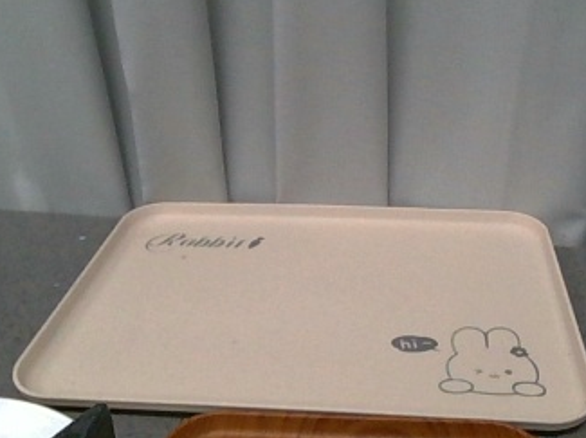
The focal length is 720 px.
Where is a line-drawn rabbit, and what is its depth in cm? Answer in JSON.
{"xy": [487, 361], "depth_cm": 49.3}
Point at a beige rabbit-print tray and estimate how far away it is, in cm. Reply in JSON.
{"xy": [291, 307], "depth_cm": 54.9}
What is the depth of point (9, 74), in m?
0.623
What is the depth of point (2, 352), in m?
0.513
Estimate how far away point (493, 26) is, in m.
0.558
